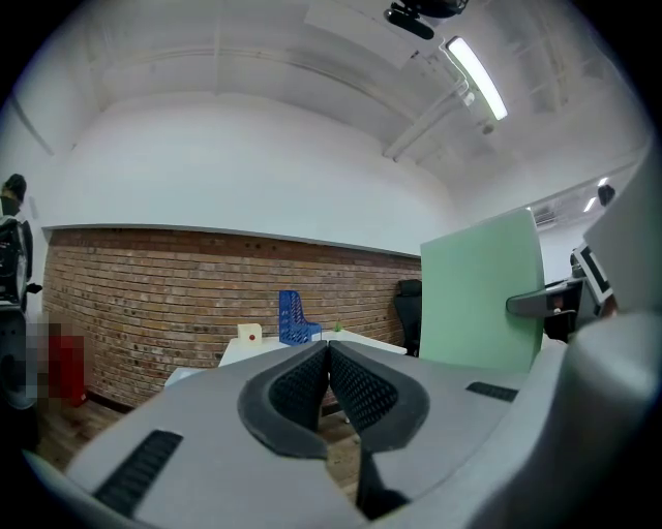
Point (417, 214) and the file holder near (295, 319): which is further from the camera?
Point (417, 214) sits farther back.
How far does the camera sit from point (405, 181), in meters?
Depth: 1.871 m.
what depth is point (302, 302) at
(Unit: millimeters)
I'd say 1125 mm.
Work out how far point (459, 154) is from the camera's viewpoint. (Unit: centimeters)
Estimated at 195.4 cm.
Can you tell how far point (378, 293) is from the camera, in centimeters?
Looks like 145.6 cm.
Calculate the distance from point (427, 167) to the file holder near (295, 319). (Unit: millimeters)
Roughly 3322 mm.
